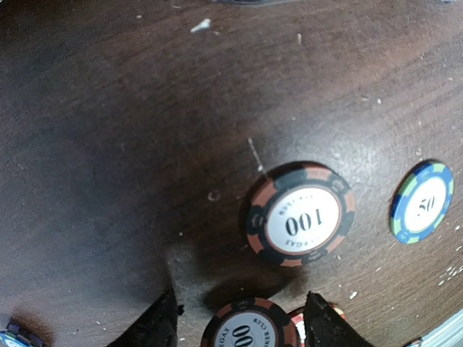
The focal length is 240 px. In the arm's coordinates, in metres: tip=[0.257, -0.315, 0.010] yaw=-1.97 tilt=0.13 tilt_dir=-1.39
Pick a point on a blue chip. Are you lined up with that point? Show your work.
Blue chip: pixel (422, 202)
Spot straight below the gripper: (240, 306)
Gap right in the picture ≈ 0.079 m
Gap up in the picture ≈ 0.043 m
Picture right, in the arm's axes = (cos(yaw), sin(yaw)) = (cos(-1.97), sin(-1.97)) = (-0.389, -0.921)
Picture up, in the arm's axes = (-sin(yaw), cos(yaw)) = (0.921, -0.389)
Move = gap right × picture right + gap up × picture up = 0.079 × (-0.389, -0.921) + 0.043 × (0.921, -0.389) = (0.009, -0.089) m
Target = tip + move = (0.257, -0.315) + (0.009, -0.089) = (0.266, -0.404) m
Length of the move = √(0.009² + (-0.089)²) = 0.089 m
Lined up (within 0.02 m)? 0.089 ≥ 0.02, so no
